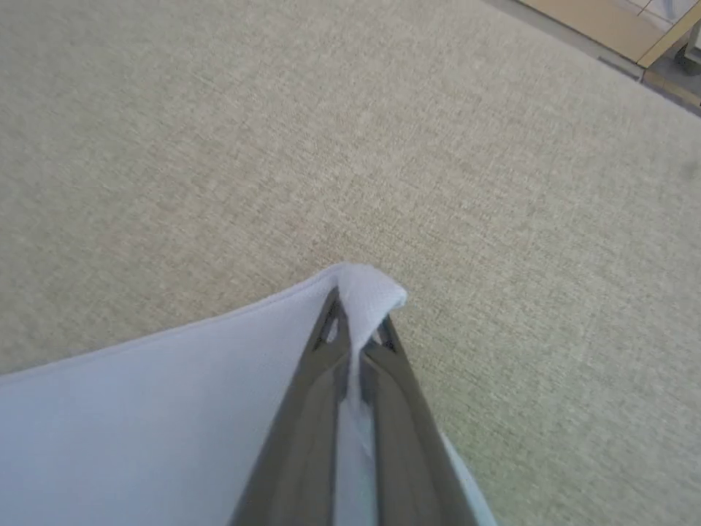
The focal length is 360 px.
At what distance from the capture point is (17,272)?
0.12 metres

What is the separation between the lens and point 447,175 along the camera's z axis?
14.0 centimetres

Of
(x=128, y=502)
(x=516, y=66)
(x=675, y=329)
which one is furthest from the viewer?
(x=516, y=66)

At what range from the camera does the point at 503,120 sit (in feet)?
0.49

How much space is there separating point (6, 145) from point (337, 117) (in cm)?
13.0

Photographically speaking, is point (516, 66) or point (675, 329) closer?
point (675, 329)

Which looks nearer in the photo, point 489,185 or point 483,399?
point 483,399

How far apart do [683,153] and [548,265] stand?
0.303 feet

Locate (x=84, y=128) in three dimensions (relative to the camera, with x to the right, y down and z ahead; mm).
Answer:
(-103, -52, 134)

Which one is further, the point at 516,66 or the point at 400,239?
the point at 516,66

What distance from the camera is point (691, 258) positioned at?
0.14 meters

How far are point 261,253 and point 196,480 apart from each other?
73mm

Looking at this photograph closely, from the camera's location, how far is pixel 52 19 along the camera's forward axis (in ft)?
0.49

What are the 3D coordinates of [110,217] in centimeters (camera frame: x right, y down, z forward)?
(-8.6, -1.6, 12.5)

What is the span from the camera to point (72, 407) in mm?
109

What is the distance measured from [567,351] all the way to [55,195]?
190 mm

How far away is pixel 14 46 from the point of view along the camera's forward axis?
143mm

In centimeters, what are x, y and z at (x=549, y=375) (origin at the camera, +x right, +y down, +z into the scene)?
(6.6, 3.8, 12.1)

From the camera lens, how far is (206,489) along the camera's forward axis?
0.11m

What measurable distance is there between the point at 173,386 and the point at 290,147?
0.306ft

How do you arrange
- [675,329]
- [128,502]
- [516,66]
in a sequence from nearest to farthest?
1. [128,502]
2. [675,329]
3. [516,66]

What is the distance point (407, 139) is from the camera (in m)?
0.14

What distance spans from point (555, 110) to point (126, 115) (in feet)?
0.58
